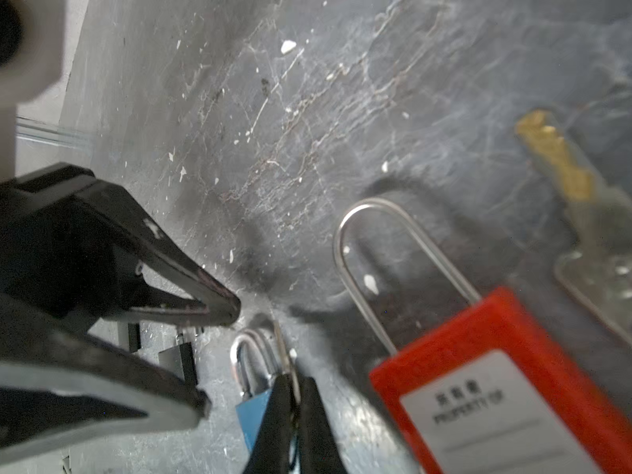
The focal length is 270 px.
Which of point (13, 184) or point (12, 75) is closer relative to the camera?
point (12, 75)

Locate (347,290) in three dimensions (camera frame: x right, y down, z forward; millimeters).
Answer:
(11, 19, 101)

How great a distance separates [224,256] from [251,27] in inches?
4.57

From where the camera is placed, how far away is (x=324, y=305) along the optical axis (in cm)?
10.8

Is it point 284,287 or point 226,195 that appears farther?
point 226,195

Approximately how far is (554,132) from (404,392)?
68 mm

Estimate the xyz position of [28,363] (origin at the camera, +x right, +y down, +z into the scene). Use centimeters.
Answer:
(-7.3, 3.0, 6.1)

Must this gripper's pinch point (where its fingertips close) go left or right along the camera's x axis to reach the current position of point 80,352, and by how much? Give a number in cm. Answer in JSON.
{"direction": "left", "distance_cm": 5.6}

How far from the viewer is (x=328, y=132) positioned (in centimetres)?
10.7

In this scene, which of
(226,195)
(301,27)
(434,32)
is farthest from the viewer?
(226,195)

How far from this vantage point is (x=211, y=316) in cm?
11.5

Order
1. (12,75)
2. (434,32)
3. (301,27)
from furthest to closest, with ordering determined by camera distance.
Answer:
(301,27) → (434,32) → (12,75)

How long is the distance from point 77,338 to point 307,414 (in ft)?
0.222

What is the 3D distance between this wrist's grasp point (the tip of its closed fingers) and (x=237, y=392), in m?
0.068

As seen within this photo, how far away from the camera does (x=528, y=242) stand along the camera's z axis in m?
0.070

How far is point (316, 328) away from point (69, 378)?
0.080 meters

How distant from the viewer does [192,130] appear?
6.87 inches

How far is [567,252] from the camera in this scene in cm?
6.6

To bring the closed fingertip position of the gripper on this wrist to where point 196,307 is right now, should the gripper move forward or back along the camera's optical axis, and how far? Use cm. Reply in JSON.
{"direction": "forward", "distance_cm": 2.3}

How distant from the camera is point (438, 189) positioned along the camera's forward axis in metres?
0.083

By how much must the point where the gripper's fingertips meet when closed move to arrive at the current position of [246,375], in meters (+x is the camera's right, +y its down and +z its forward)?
(-0.029, 0.018, 0.045)

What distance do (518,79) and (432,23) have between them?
31mm

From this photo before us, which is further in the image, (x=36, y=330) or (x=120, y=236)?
(x=120, y=236)

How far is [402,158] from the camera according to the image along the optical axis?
8.9 centimetres

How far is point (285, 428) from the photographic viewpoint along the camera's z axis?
0.220 feet

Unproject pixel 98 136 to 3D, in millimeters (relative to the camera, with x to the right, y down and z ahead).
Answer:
(-294, -127, 333)

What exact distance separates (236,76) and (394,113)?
9.9 cm
